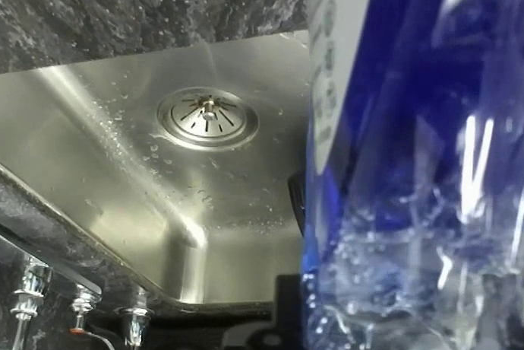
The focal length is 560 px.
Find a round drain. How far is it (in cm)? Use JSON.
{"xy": [207, 118], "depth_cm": 63.9}
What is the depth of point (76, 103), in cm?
56.4
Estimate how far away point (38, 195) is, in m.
0.527
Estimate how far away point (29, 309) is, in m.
0.581
